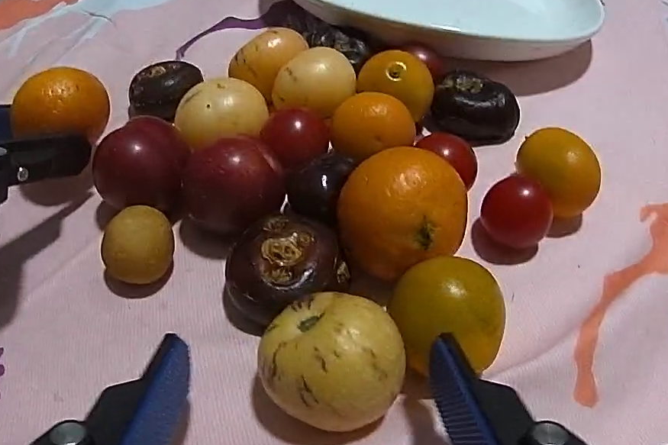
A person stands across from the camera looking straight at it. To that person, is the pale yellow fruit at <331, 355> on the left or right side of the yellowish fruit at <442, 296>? right
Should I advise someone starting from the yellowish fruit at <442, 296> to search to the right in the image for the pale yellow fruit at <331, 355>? no
